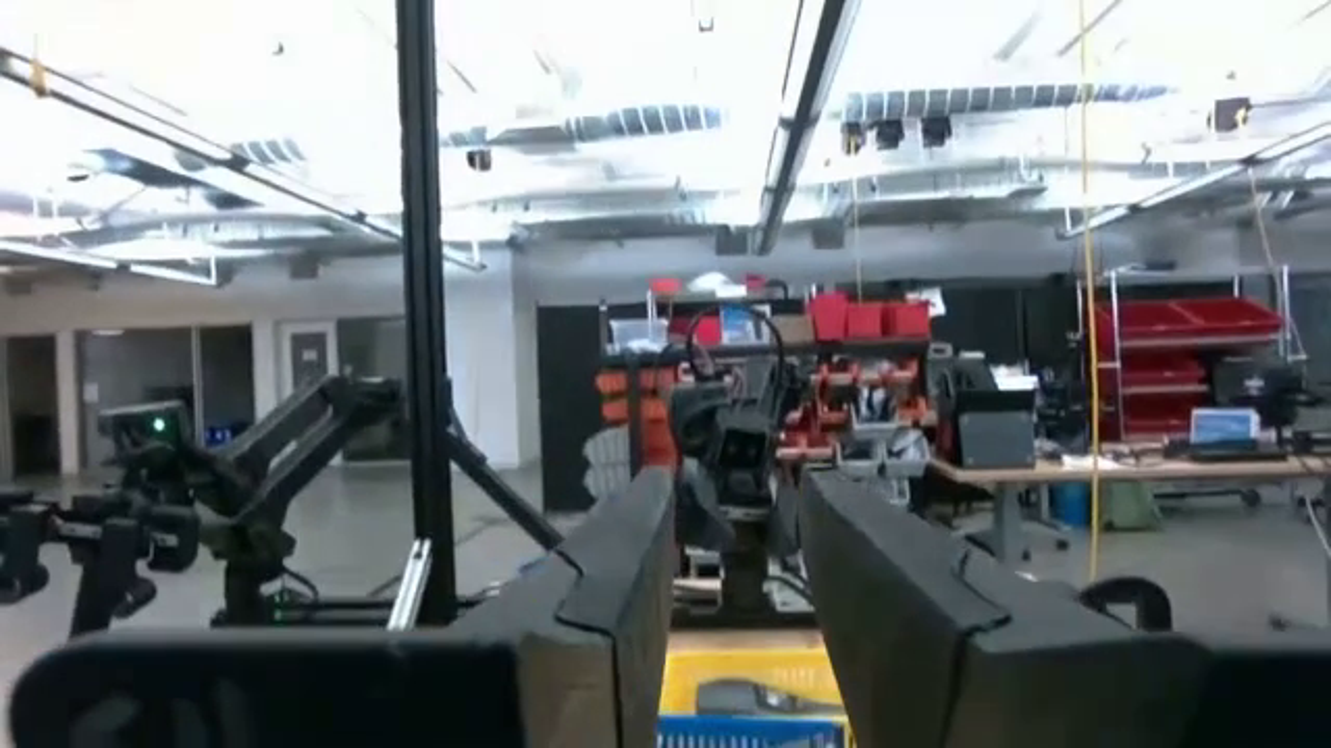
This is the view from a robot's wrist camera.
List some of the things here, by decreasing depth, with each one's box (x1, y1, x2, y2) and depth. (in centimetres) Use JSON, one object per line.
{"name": "red storage bin", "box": [1096, 301, 1198, 351], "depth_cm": 458.1}
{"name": "red storage bin", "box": [1175, 297, 1281, 337], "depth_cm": 452.9}
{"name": "red storage bin", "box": [1100, 353, 1206, 391], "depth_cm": 450.2}
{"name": "red shelving rack", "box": [1092, 268, 1291, 440], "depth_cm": 446.4}
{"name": "red storage bin", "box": [1119, 395, 1206, 440], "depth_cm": 441.3}
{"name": "green bag", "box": [1100, 482, 1160, 532], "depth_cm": 413.5}
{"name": "wooden desk", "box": [930, 457, 1331, 563], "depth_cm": 245.3}
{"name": "red storage bin", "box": [882, 301, 932, 339], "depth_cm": 237.1}
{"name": "red storage bin", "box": [846, 301, 884, 341], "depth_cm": 236.3}
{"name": "red storage bin", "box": [807, 291, 851, 343], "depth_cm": 236.2}
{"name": "laptop", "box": [1188, 407, 1285, 463], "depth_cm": 232.4}

